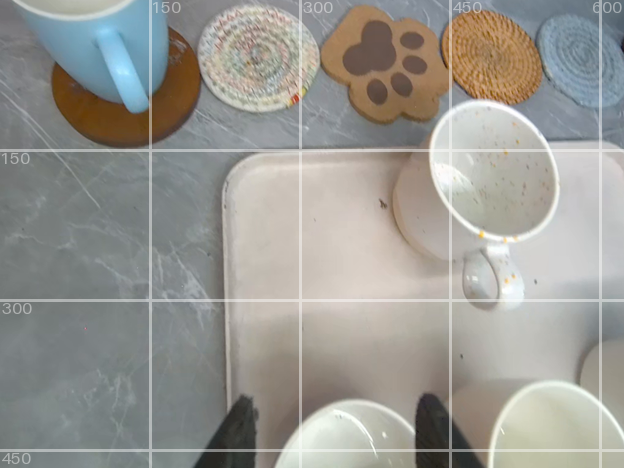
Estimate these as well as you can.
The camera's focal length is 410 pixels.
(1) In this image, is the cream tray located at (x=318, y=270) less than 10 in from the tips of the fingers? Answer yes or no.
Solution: yes
